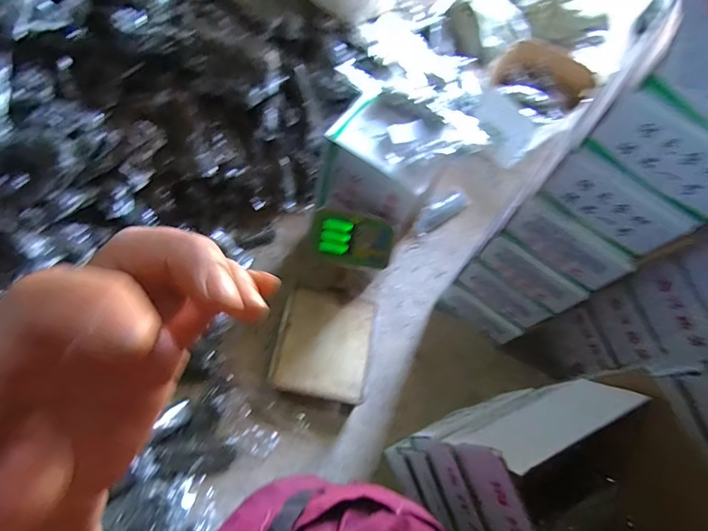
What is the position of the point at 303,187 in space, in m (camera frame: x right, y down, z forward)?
(-0.189, -0.287, 1.553)

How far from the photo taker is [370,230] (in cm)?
120.3

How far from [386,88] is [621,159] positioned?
24.77 inches

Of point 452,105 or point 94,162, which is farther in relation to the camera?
point 452,105

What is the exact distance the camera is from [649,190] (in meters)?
0.802

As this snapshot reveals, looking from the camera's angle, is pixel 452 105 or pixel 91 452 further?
pixel 452 105

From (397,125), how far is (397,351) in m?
0.762

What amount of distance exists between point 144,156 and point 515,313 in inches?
47.66

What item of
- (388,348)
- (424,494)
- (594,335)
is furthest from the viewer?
(388,348)

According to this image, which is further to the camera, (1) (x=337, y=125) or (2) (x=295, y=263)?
(2) (x=295, y=263)

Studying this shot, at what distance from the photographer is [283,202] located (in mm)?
1498

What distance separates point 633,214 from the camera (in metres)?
0.858

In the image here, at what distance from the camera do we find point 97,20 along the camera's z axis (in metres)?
1.094

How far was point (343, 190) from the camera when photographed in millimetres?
1251

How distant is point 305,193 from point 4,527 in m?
1.477

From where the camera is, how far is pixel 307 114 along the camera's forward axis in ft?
4.614

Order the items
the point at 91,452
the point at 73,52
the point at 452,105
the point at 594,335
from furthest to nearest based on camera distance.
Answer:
the point at 452,105
the point at 594,335
the point at 73,52
the point at 91,452

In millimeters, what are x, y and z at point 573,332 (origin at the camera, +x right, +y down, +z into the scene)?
(687, 211, 1327)

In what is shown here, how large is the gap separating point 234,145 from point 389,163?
57.8cm

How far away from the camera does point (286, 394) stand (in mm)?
1279

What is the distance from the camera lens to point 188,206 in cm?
145.0

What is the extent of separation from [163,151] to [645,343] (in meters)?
1.459

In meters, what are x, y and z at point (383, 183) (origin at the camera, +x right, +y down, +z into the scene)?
(0.078, -0.219, 1.124)
